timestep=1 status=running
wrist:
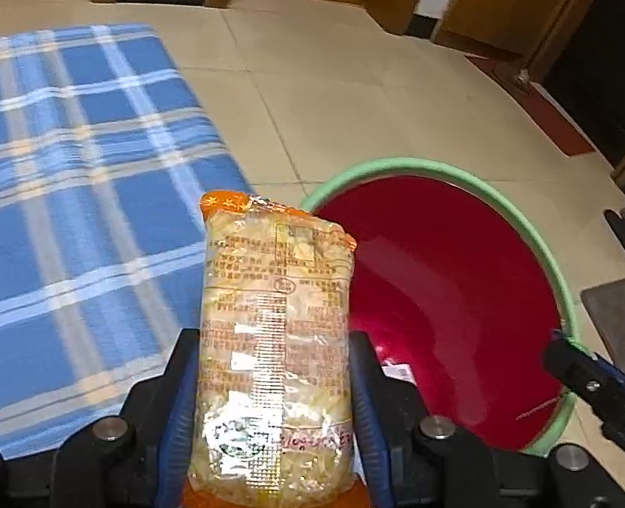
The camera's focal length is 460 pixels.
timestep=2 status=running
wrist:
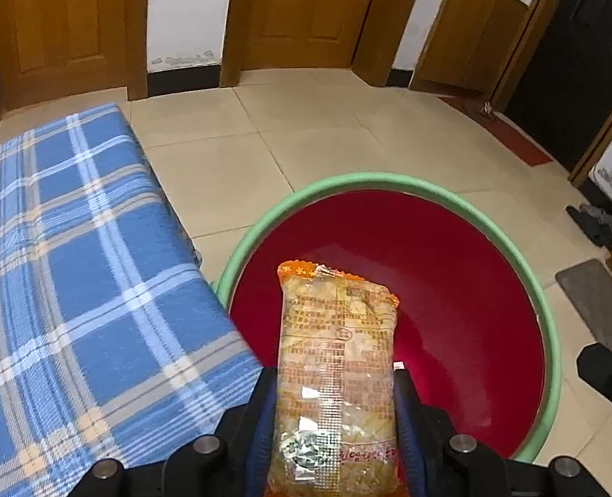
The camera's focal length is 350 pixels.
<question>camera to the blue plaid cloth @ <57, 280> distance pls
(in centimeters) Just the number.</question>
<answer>15.7</answer>
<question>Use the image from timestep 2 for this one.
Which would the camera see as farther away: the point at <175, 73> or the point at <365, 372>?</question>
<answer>point at <175, 73></answer>
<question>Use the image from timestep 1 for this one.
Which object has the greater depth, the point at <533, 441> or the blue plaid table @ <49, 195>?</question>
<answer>point at <533, 441></answer>
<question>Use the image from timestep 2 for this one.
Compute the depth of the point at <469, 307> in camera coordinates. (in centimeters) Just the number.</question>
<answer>29.9</answer>
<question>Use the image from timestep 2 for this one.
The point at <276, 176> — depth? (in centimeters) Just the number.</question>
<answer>116.3</answer>
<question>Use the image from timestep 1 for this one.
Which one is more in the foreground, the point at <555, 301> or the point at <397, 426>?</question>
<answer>point at <397, 426></answer>
